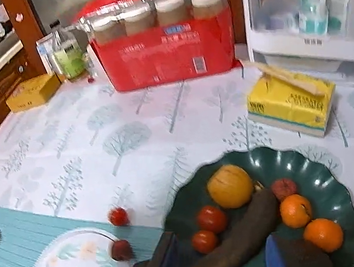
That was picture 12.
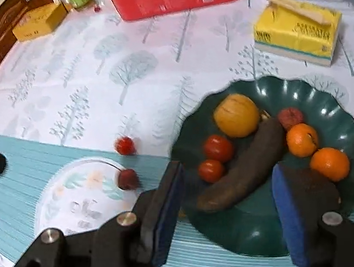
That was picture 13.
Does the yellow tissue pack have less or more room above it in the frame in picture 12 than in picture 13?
more

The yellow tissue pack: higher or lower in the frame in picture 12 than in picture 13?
lower

